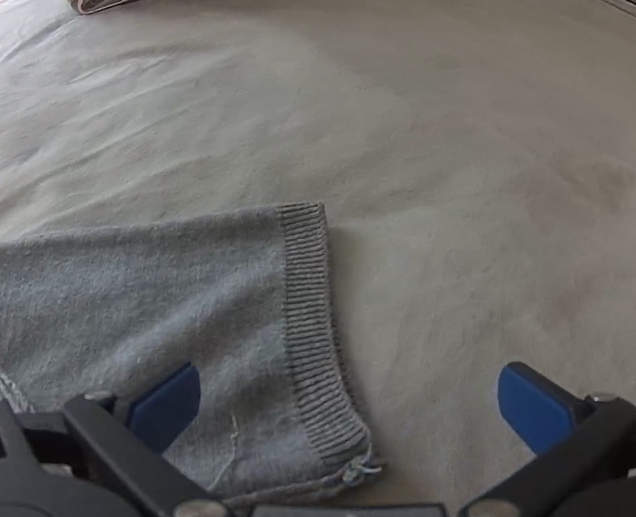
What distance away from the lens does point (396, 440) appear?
15.6 centimetres

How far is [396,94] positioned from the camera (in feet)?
0.994

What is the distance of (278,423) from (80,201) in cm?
18.3

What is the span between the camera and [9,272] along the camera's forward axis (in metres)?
0.225

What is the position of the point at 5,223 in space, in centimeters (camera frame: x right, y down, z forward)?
(-19.1, -2.0, 26.3)

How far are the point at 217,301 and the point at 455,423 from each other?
0.338ft

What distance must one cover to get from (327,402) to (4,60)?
2.014 ft

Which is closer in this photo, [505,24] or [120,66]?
[505,24]

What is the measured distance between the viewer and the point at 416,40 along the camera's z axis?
35.8cm

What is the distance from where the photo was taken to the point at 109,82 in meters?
0.379

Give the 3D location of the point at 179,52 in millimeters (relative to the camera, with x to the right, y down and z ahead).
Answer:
(-123, -179, 402)

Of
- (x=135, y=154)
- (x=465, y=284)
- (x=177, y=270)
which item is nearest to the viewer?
(x=465, y=284)

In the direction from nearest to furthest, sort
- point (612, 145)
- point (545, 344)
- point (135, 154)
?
point (545, 344), point (612, 145), point (135, 154)

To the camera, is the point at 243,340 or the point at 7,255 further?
the point at 7,255

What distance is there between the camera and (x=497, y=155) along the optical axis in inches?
9.96

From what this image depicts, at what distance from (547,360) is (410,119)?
169mm

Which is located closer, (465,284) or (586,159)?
(465,284)

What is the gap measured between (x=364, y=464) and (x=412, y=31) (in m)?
0.338

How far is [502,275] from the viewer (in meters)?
0.198

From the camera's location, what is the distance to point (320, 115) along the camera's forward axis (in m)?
0.294

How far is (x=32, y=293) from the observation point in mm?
215

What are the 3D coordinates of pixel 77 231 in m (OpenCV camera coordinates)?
(-0.125, -0.013, 0.240)

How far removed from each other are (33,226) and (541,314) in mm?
265
